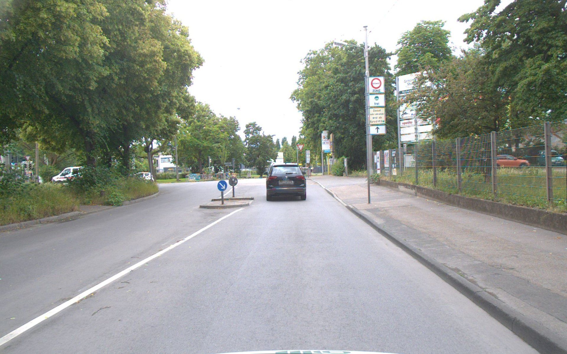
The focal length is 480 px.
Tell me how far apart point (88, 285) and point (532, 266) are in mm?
6154

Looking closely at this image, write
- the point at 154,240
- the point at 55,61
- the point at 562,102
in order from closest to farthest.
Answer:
the point at 154,240 < the point at 562,102 < the point at 55,61

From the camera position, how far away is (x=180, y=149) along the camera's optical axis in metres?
72.9

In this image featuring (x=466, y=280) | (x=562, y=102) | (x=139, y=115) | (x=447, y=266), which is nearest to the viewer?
(x=466, y=280)

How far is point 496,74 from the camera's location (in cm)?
1406

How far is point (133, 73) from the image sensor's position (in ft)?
72.3

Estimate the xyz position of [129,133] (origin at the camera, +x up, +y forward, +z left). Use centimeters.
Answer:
(255, 3172, 1055)

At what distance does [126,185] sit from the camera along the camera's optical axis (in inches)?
1018

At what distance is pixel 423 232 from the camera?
33.8 ft

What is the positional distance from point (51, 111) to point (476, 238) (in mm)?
18650

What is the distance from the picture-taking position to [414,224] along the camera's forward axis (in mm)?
11618

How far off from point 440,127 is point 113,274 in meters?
13.1

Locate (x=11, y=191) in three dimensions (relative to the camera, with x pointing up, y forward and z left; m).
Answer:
(-0.57, 16.48, 9.55)

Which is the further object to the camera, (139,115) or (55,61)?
(139,115)

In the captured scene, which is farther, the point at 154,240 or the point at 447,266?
the point at 154,240

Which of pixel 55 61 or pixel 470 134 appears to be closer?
pixel 470 134

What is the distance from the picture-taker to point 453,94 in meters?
15.4

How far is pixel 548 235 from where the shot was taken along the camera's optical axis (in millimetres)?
8619

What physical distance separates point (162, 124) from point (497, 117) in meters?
26.9

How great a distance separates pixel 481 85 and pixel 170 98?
20.3 metres

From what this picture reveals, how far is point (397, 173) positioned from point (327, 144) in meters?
34.0

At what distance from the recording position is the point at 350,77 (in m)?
43.2

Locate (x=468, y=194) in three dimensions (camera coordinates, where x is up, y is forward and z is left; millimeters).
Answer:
(-550, 13558, -5123)
